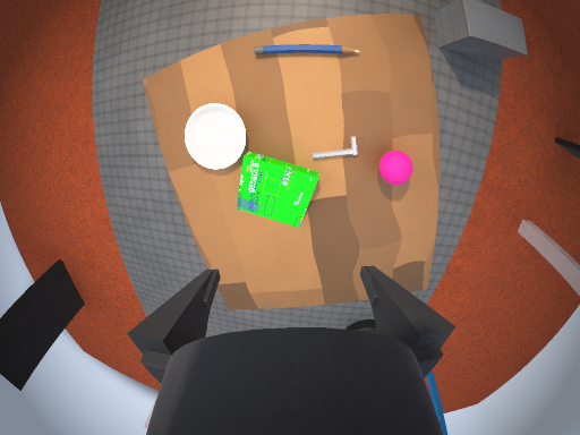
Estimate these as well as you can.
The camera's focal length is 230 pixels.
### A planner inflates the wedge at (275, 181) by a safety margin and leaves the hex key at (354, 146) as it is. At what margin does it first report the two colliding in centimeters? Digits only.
1.5

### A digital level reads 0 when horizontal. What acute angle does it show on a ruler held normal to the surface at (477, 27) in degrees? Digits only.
90

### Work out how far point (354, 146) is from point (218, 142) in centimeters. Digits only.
16.2

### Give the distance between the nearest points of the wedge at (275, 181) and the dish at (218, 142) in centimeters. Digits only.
0.5

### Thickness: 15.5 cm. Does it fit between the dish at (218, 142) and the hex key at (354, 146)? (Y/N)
N

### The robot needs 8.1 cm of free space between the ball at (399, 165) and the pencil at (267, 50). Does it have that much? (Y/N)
Y

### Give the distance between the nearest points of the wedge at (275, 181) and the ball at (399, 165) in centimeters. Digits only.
7.0

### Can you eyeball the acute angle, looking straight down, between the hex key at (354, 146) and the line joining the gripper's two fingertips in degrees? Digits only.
8

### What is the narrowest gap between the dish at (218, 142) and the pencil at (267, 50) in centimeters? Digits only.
6.8

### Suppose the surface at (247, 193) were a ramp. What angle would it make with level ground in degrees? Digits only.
16

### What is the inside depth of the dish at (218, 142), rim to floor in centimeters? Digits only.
0.9

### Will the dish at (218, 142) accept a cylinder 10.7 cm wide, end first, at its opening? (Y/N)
N

